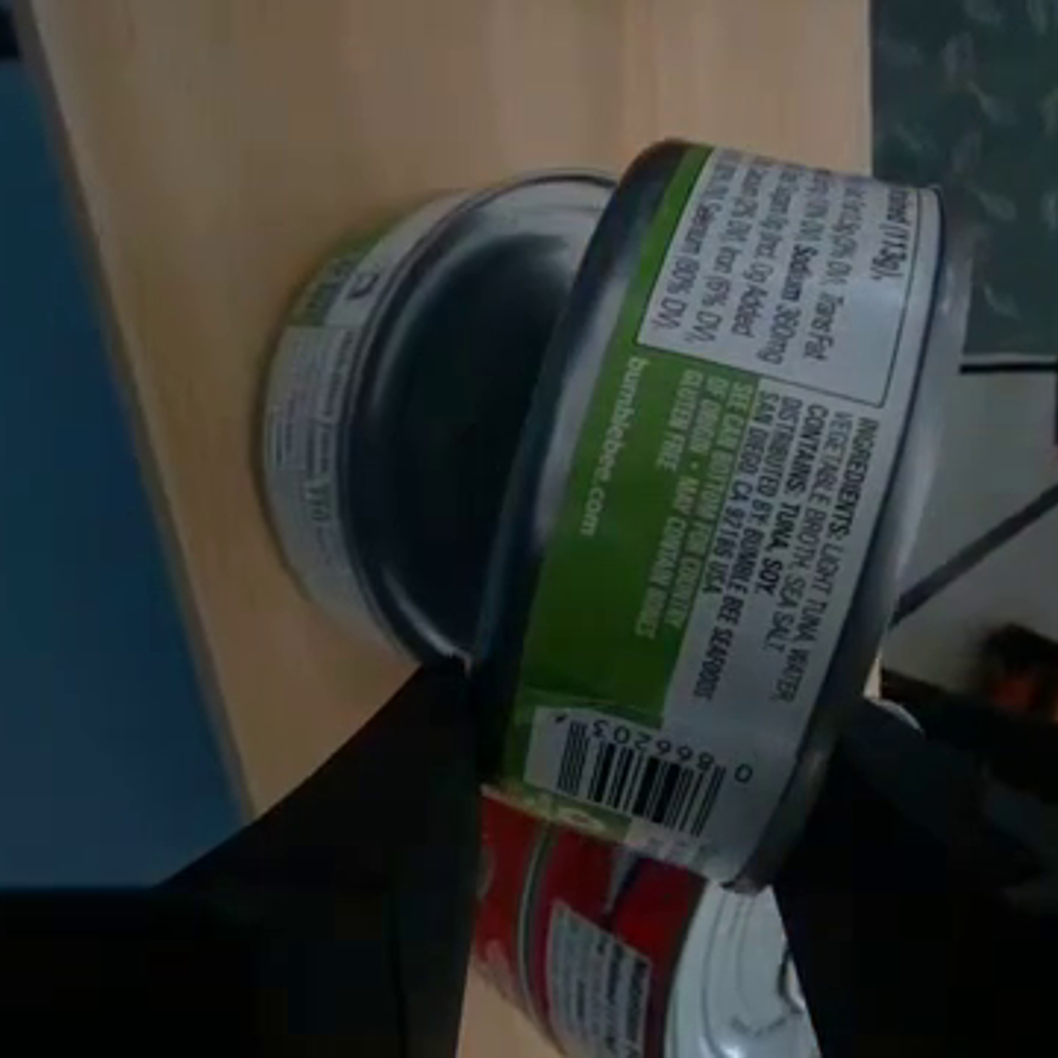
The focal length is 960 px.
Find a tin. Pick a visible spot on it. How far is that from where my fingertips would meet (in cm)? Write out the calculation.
Where the fingertips would meet: pixel (623, 694), depth: about 10.9 cm
Tin: pixel (427, 307), depth: about 12.5 cm
Ahead = object depth - fingertip depth = 12.5 - 10.9 = 1.6 cm
Right of the fingertips: about -2.4 cm
Down from the fingertips: about -4.8 cm
Distance = sqrt(ahead^2 + right^2 + down^2) = sqrt(1.6^2 + (-2.4)^2 + (-4.8)^2) = 5.6 cm
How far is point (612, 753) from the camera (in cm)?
8.6
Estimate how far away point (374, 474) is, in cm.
12.6
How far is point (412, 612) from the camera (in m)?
0.132
